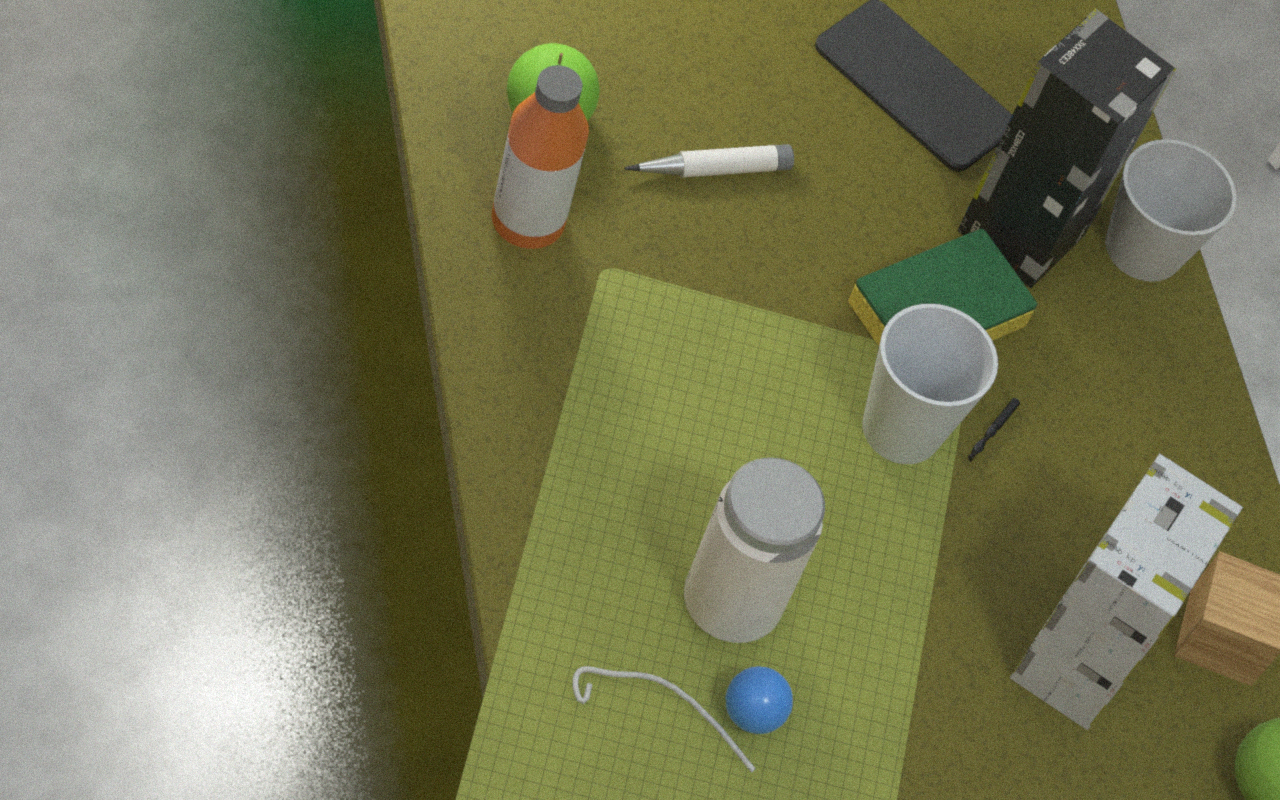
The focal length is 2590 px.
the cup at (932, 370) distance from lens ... 1.79 metres
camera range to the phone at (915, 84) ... 1.96 metres
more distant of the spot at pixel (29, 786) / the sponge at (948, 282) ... The spot at pixel (29, 786)
